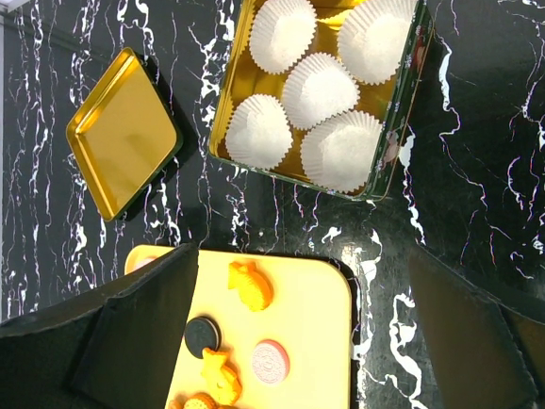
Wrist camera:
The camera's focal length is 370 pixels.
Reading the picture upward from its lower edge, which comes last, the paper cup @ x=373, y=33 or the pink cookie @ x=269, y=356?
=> The paper cup.
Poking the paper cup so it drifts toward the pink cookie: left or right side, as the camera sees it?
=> Right.
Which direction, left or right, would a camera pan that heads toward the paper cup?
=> Right.
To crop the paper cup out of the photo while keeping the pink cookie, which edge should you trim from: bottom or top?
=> Top.
